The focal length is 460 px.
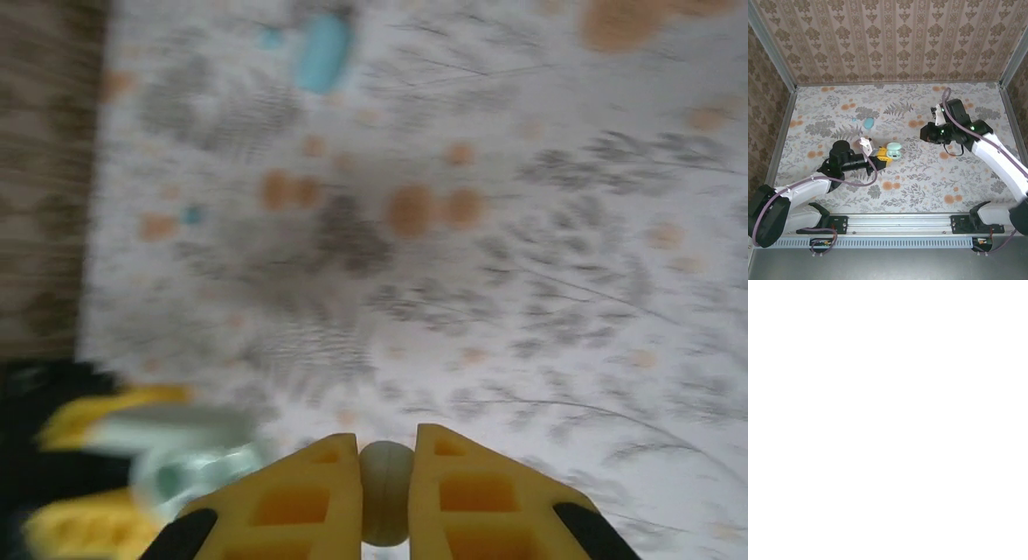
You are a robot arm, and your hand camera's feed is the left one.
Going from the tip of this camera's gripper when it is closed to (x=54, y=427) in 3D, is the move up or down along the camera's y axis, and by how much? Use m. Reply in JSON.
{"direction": "down", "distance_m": 0.028}

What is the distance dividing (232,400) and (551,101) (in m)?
0.373

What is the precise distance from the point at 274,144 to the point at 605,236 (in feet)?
0.965

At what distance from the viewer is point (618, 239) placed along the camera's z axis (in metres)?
0.254

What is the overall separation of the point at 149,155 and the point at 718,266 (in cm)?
56.5

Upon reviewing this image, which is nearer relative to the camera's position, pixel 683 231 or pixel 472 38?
pixel 683 231

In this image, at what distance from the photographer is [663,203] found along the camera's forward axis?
0.242 m

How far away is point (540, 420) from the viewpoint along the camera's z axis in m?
0.275

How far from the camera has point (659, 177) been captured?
0.799ft

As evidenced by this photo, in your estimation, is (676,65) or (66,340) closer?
(676,65)

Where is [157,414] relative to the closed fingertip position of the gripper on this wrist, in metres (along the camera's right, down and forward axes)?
(-0.080, 0.013, 0.070)

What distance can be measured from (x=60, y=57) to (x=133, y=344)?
419mm

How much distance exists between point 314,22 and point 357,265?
0.652 ft

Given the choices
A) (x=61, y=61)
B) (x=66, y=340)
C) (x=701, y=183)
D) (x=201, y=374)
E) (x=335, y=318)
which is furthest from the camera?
(x=66, y=340)

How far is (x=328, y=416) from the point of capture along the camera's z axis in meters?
0.372

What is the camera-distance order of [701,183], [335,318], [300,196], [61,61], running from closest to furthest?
[701,183] → [335,318] → [300,196] → [61,61]

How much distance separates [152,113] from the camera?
1.792ft

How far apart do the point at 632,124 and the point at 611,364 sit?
135mm

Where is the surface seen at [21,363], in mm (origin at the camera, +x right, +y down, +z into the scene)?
(-171, 40, 216)

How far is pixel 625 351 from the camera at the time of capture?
0.822 ft

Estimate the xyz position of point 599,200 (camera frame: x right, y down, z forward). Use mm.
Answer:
(128, -46, 260)

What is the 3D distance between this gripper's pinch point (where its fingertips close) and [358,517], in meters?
0.032

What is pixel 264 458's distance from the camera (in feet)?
0.600

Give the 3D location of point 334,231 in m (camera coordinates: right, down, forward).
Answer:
(-0.035, -0.039, 0.374)

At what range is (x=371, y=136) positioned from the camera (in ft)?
1.167

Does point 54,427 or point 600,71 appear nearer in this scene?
point 54,427

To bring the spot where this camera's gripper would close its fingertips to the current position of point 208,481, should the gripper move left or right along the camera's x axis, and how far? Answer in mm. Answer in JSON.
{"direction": "left", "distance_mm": 66}
